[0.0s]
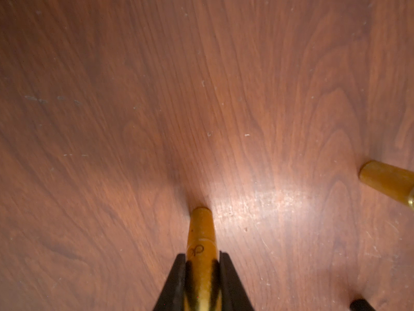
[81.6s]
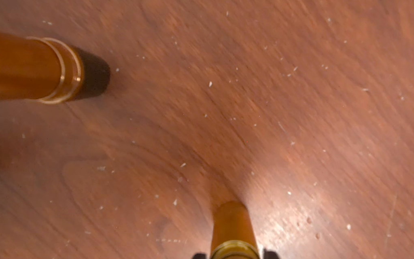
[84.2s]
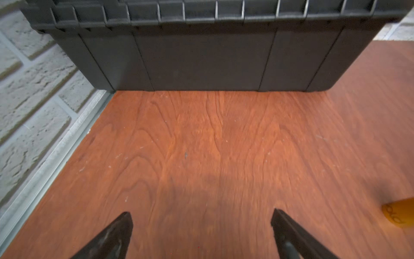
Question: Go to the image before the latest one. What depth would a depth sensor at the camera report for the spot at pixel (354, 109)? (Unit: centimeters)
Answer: 13.0

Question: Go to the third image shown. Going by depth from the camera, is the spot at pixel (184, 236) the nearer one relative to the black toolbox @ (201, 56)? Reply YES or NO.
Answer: YES

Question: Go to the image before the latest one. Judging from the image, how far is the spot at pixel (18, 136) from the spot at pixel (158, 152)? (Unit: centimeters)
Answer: 6.2

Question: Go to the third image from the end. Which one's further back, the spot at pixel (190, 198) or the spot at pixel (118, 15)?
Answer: spot at pixel (190, 198)

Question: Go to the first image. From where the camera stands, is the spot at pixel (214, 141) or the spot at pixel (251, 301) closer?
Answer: spot at pixel (214, 141)

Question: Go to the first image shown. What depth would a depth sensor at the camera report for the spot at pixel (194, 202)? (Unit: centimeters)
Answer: 13.5

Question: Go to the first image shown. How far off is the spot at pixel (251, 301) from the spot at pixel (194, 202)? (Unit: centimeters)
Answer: 11.7

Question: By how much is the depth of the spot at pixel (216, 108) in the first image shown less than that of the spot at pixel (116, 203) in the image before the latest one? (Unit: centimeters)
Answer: 2.0

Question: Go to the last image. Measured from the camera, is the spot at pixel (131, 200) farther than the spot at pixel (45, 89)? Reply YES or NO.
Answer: NO

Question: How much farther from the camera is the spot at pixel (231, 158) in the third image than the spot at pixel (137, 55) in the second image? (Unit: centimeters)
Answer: 5.2

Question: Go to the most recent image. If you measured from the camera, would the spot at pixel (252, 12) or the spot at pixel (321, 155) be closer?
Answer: spot at pixel (252, 12)

